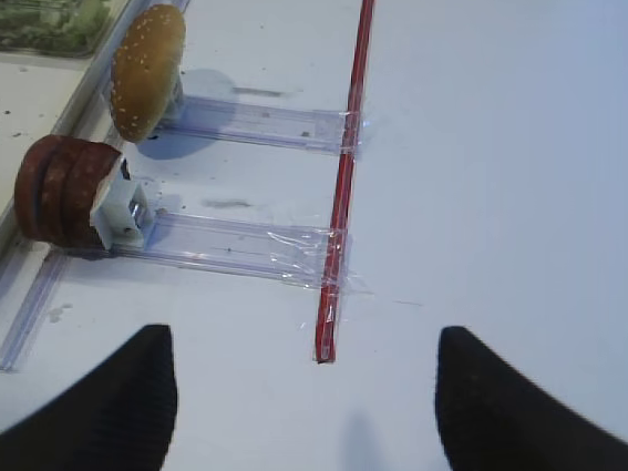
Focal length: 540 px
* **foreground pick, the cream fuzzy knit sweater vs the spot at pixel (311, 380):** no cream fuzzy knit sweater visible
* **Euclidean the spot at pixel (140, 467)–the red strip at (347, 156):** 30.6 centimeters
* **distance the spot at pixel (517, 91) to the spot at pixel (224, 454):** 34.1 centimeters
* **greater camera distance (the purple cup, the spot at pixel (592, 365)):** not in view
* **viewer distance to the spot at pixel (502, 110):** 41.7 centimeters
